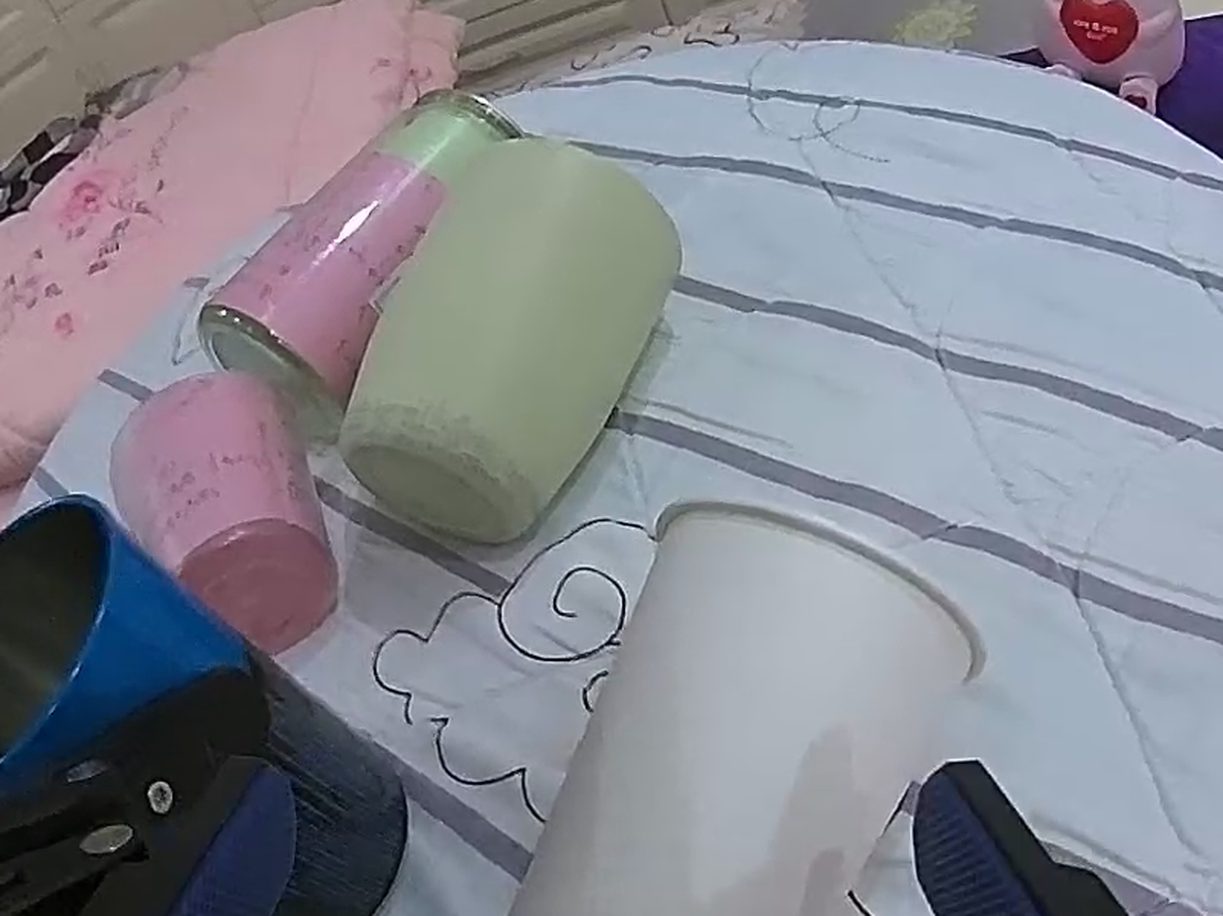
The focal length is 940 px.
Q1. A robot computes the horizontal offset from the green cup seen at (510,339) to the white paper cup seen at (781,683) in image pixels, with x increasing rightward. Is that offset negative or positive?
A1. positive

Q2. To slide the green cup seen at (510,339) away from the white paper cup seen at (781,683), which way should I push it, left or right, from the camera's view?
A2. left

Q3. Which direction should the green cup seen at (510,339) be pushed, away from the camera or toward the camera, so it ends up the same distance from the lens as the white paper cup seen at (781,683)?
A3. toward the camera

